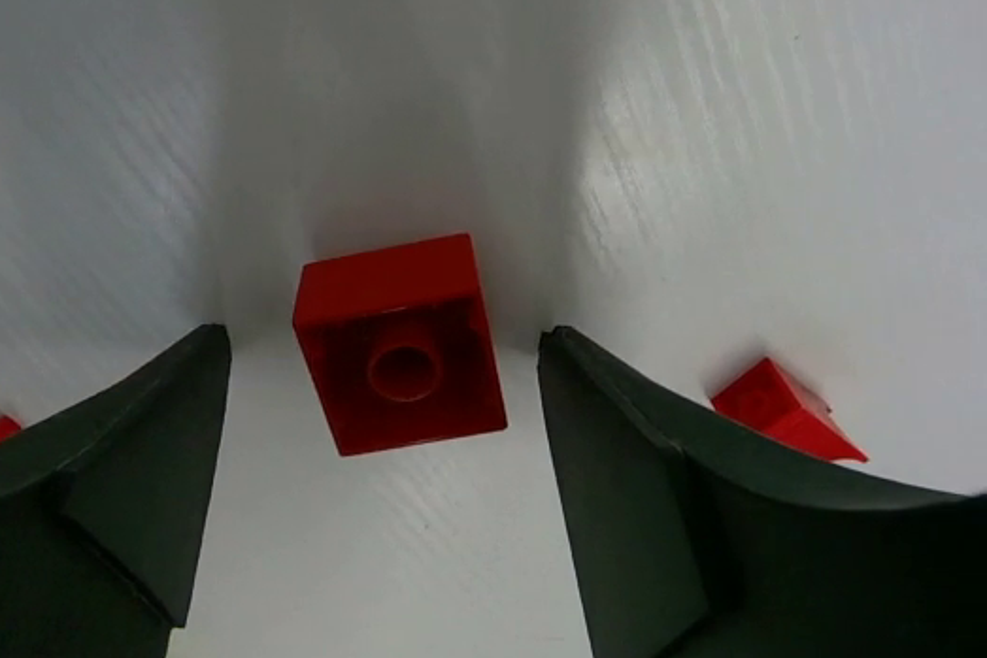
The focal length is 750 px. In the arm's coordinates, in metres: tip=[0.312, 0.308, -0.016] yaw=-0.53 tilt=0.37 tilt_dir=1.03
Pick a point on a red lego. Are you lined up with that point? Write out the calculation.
Red lego: at (393, 336)
Where the gripper would land: (382, 339)
Gap right in the image ~ 0.003 m
Gap up in the image ~ 0.013 m
Image right, in the arm's axes = (cos(yaw), sin(yaw)) = (cos(-0.53), sin(-0.53)) = (0.863, -0.506)
Image up, in the arm's axes = (-sin(yaw), cos(yaw)) = (0.506, 0.863)
Move = gap right * image right + gap up * image up = 0.003 * (0.863, -0.506) + 0.013 * (0.506, 0.863) = (0.009, 0.010) m
Target = tip + move = (0.312, 0.308) + (0.009, 0.010) = (0.321, 0.318) m
Distance to move = sqrt(0.009**2 + 0.010**2) = 0.013 m
Lined up (within 0.02 m)? 0.013 < 0.02, so yes
